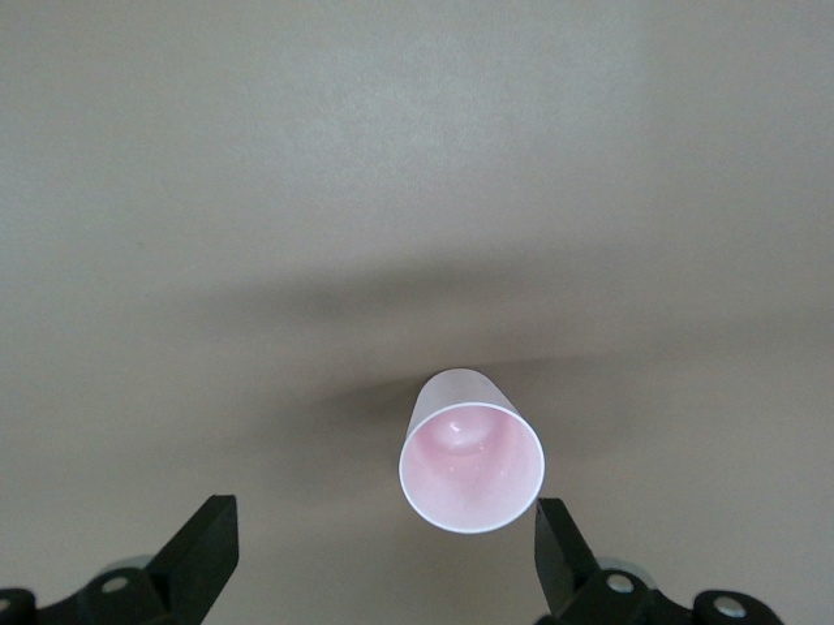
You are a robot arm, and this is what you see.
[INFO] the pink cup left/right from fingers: right: 44 millimeters
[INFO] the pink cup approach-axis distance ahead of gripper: 160 millimeters
